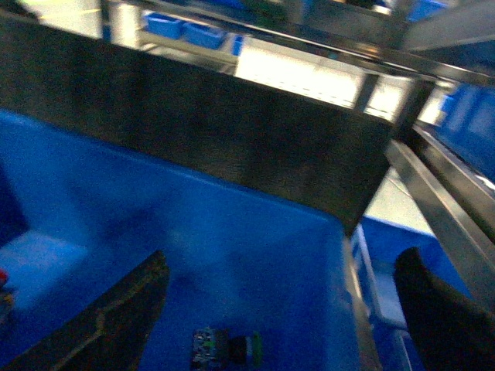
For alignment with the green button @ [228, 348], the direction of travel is left.
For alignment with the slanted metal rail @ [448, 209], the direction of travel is right.
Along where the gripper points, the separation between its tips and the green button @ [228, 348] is 12.4 centimeters.
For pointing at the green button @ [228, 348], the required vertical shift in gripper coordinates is down.
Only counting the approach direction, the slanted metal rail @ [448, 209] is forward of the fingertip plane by 24.1 centimeters.
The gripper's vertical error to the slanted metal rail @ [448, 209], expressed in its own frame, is 13.6 centimeters down.
